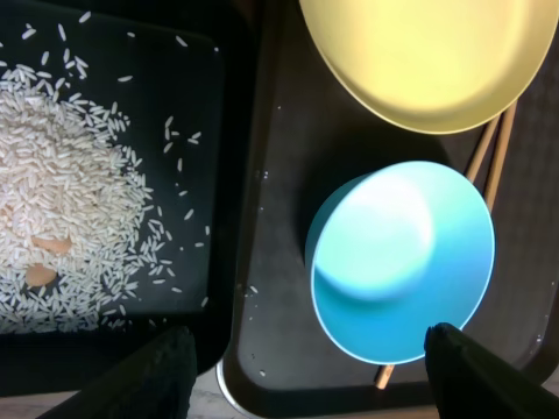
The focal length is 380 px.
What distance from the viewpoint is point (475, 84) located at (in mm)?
247

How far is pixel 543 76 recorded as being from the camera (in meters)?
0.266

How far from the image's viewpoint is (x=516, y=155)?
0.273m

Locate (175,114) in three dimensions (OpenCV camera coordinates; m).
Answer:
(-0.055, -0.051, 0.208)

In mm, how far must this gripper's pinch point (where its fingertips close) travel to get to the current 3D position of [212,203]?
140

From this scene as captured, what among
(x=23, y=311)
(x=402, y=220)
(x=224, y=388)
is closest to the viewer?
(x=23, y=311)

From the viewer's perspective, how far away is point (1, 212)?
192 mm

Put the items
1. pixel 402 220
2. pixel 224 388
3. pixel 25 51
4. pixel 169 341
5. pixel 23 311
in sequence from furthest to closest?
1. pixel 402 220
2. pixel 224 388
3. pixel 23 311
4. pixel 25 51
5. pixel 169 341

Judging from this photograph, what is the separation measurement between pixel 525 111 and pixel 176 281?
0.273 meters

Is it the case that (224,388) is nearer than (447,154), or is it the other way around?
(224,388)

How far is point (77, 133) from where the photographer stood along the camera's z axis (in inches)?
7.72

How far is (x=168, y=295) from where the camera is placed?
8.86 inches

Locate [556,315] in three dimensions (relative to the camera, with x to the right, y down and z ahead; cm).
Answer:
(24.2, 9.3, 31.0)

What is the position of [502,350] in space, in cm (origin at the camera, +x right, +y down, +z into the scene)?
(19.0, 12.0, 30.5)

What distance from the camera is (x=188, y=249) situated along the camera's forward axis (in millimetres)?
223

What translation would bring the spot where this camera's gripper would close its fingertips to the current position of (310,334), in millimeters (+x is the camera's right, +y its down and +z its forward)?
(15, 51, 160)

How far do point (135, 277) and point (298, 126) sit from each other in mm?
128

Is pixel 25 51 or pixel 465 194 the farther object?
pixel 465 194

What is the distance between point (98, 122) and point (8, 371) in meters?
0.127

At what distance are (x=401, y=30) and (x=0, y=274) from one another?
0.858 feet

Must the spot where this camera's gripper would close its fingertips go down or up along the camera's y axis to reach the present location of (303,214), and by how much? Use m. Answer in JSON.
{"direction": "up", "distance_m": 0.031}

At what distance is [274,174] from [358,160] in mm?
56

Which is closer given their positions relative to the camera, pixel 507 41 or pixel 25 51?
pixel 25 51

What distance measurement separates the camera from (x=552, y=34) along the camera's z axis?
237 mm

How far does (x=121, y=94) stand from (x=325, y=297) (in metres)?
0.163

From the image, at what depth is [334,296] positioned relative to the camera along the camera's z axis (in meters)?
0.246

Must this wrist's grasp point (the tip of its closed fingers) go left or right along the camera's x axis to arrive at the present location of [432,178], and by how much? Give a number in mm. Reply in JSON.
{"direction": "right", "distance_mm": 84}
